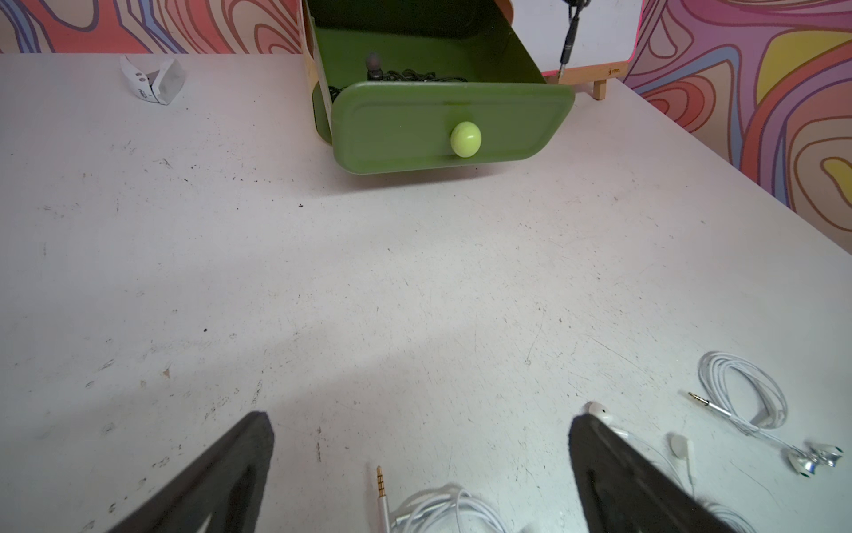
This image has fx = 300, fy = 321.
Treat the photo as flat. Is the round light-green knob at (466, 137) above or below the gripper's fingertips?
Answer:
In the photo, the round light-green knob at (466, 137) is above the gripper's fingertips.
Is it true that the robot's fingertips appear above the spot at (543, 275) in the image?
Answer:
No.
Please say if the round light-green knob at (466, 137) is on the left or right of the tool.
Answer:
Hmm, right.
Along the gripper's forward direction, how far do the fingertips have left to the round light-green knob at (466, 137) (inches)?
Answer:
About 6.9 in.
